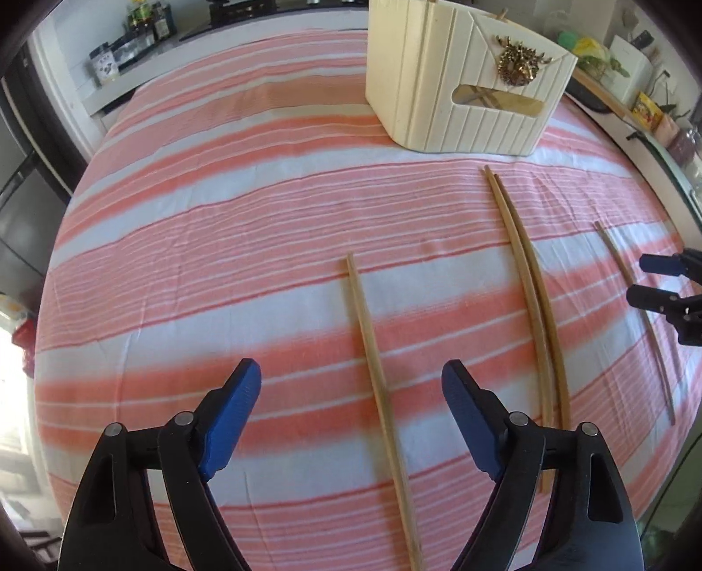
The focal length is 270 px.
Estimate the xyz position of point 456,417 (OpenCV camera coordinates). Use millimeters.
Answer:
(41, 51, 92)

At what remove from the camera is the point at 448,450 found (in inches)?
4.30

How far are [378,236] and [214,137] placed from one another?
0.184 meters

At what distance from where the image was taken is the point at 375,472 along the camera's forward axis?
0.105 m

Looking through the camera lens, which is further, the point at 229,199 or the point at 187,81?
the point at 187,81

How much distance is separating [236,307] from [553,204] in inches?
10.03

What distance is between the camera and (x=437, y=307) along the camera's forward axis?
0.141m

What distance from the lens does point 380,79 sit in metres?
0.184

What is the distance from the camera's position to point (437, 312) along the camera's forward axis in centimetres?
14.0

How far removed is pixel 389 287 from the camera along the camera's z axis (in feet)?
0.477

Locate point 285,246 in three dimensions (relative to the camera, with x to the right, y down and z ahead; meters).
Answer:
(-0.038, -0.023, 0.155)

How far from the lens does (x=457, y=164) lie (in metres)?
0.191

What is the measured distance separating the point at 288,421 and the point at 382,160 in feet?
0.595

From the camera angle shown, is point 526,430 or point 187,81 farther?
point 187,81

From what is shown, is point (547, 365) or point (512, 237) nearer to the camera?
point (547, 365)

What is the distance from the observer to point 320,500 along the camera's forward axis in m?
0.098

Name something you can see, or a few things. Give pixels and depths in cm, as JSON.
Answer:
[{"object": "single chopstick", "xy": [374, 364], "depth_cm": 12.8}, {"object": "cream ribbed utensil holder", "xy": [463, 89], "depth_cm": 14.4}]

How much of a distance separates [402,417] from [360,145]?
0.621 feet
